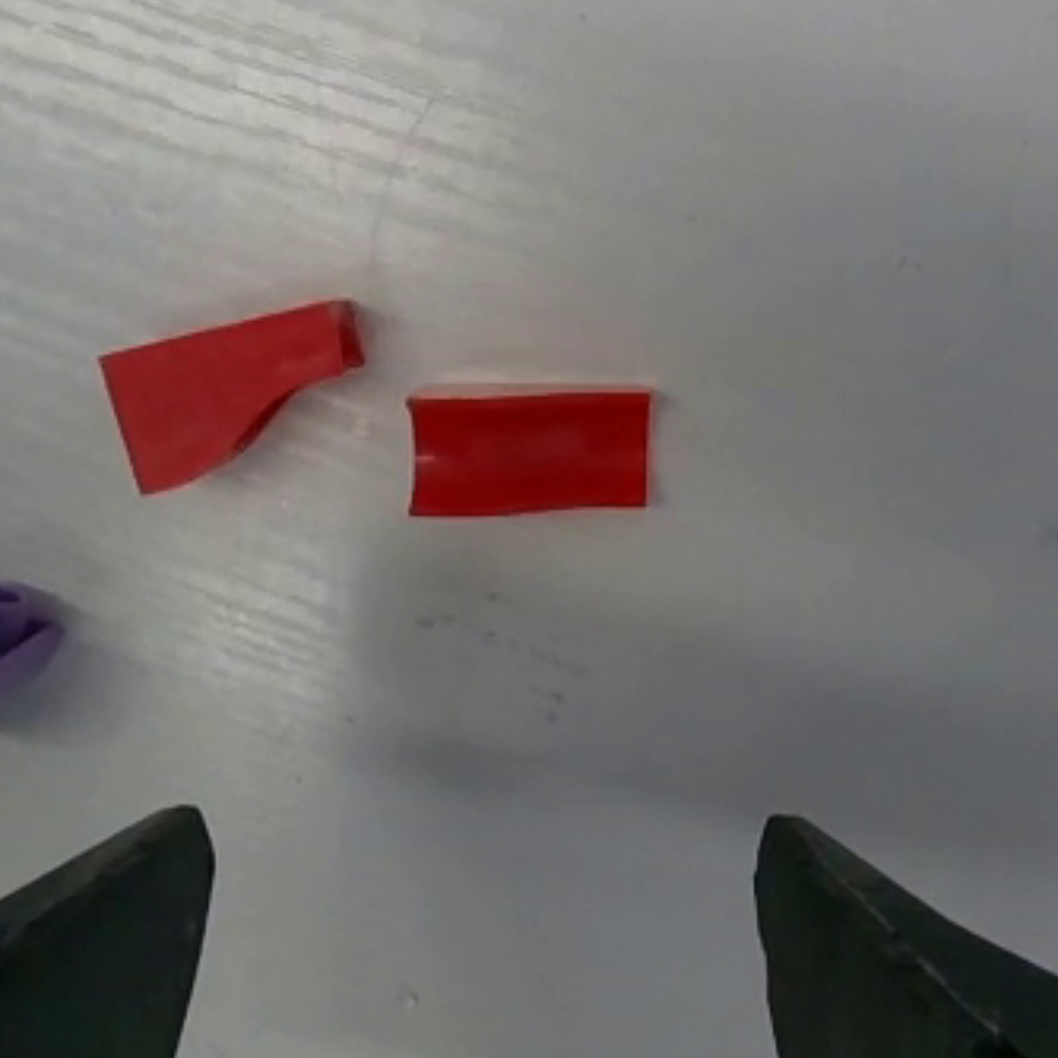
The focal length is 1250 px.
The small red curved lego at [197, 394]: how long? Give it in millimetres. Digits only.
33
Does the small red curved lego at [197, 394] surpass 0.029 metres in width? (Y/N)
N
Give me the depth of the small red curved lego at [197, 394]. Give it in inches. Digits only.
6.5
